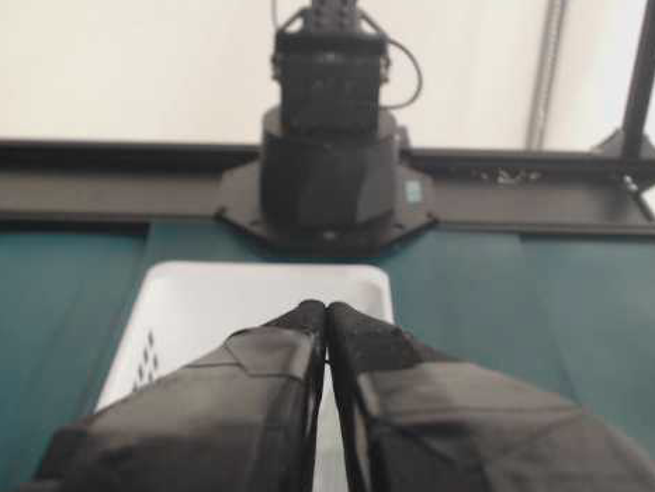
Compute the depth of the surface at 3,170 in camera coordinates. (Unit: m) 0.892
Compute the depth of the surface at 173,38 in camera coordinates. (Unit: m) 1.331
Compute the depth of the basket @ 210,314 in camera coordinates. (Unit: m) 0.531
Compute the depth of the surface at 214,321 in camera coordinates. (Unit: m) 0.533
